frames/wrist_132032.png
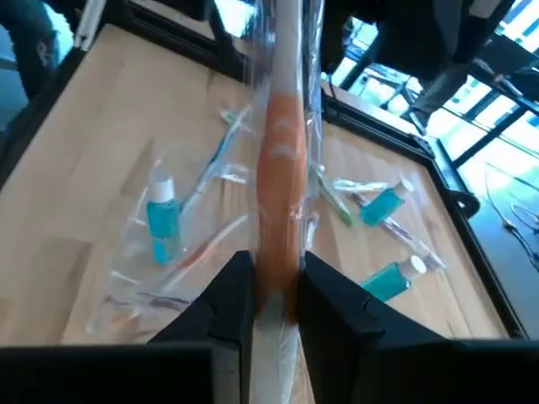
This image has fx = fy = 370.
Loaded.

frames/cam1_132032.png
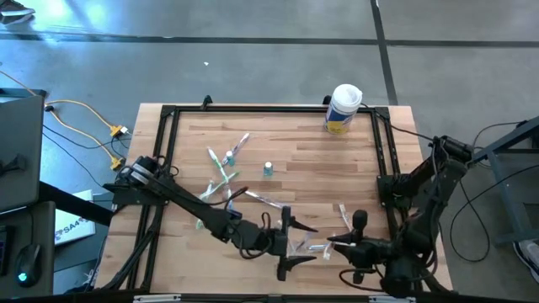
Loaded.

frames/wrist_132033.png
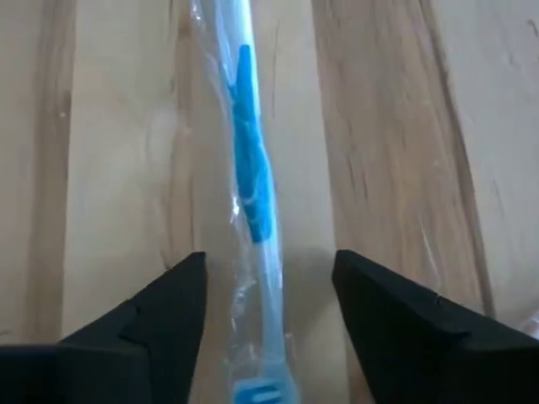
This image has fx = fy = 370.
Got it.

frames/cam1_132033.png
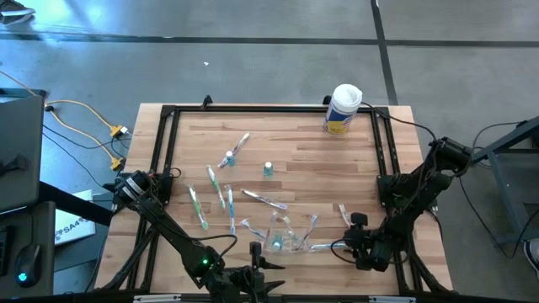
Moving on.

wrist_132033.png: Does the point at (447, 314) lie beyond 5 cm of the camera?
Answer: Yep
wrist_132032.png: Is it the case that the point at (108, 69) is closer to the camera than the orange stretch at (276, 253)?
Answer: Nope
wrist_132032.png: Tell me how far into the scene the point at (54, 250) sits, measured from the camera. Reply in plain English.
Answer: 30.8 cm, roughly.
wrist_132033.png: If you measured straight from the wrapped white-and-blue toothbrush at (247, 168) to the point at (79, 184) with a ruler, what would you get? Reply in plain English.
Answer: It's about 5.5 cm.
